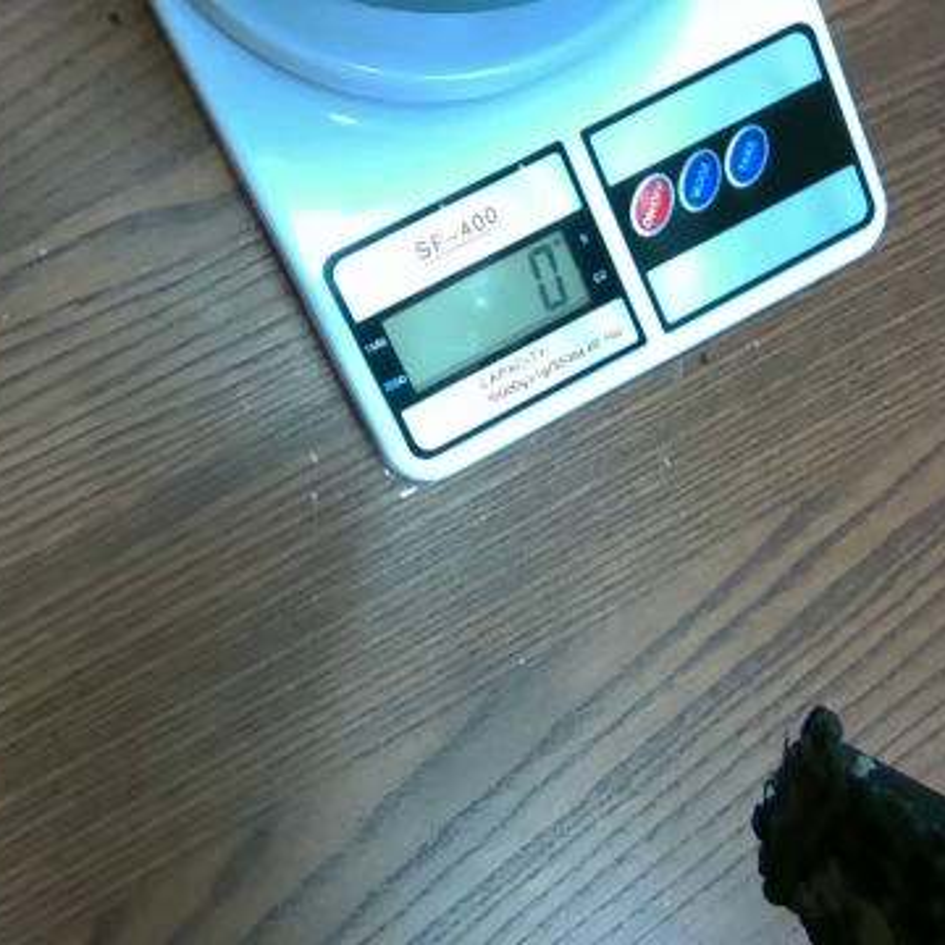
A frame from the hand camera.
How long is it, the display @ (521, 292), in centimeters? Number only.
5.1

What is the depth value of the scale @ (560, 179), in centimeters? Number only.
21.2

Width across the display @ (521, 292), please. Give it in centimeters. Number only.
2.0

